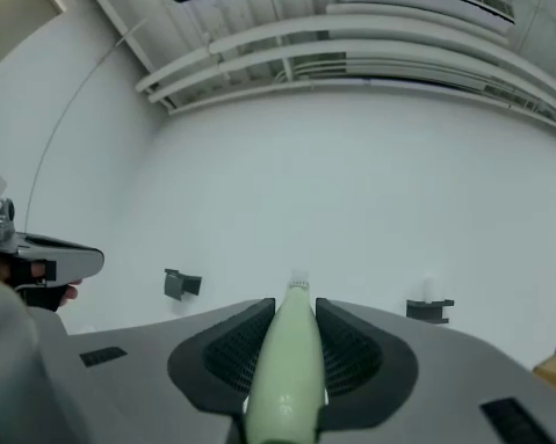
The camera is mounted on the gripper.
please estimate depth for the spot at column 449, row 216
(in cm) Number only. 62.8
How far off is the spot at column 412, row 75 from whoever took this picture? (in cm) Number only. 92.5
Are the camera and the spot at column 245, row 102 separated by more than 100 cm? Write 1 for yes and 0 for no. 1
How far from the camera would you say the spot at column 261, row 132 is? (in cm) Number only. 114.3
